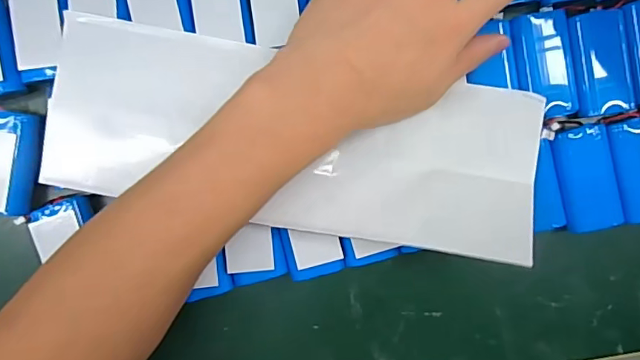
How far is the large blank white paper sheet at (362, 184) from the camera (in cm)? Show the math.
Edges: (49, 99), (534, 181)
Physical size ≈ 29.7 cm
Apparent size = √((534 − 49)² + (181 − 99)²) = 492 px
Focal length ≈ 500 px
Distance = focal length × physical size ÷ apparent size = 500 × 29.7 ÷ 492 = 30.2 cm
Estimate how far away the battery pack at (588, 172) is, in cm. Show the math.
Edges: (577, 127), (597, 230)
Physical size ≈ 6.9 cm
Apparent size = √((597 − 577)² + (230 − 127)²) = 105 px
Distance = focal length × physical size ÷ apparent size = 500 × 6.9 ÷ 105 = 32.9 cm
